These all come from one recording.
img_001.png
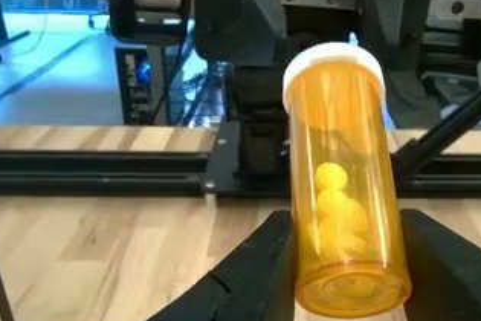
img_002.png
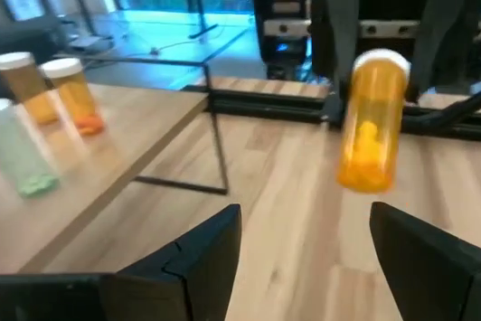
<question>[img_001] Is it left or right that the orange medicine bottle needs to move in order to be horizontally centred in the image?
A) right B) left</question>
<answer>B) left</answer>
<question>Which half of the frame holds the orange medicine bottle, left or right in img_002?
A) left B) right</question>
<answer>B) right</answer>
